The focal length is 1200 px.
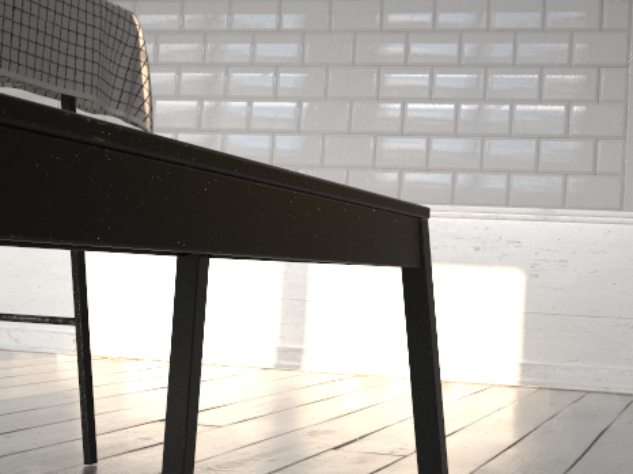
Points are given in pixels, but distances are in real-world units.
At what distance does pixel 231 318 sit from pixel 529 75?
1363 millimetres

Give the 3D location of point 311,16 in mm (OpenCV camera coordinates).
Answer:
(-15, -780, 4273)

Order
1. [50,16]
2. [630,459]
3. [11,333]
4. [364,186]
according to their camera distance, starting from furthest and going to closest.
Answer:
1. [11,333]
2. [364,186]
3. [630,459]
4. [50,16]

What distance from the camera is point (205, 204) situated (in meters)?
1.06

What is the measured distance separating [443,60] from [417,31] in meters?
0.14

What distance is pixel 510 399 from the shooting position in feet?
11.6

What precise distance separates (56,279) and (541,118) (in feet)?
6.26

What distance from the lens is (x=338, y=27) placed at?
424 centimetres

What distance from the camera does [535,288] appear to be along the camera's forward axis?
399cm

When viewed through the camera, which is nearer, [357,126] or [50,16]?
[50,16]

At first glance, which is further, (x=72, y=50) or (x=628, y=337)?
(x=628, y=337)

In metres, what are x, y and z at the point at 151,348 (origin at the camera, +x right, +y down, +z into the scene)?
(-0.59, 0.40, 4.44)

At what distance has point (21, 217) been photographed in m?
0.80

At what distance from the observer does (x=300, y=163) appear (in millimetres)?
4265

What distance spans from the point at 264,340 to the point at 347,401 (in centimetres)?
104

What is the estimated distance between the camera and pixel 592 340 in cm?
392

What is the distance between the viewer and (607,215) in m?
3.89

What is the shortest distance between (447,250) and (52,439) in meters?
1.97

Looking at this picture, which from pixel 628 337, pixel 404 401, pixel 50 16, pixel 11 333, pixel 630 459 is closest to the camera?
pixel 50 16

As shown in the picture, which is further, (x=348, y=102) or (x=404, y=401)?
(x=348, y=102)

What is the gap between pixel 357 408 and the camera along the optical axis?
314 cm

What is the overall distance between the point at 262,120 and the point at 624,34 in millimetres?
1302

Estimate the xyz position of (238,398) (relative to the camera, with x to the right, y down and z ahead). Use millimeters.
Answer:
(-206, 432, 3250)
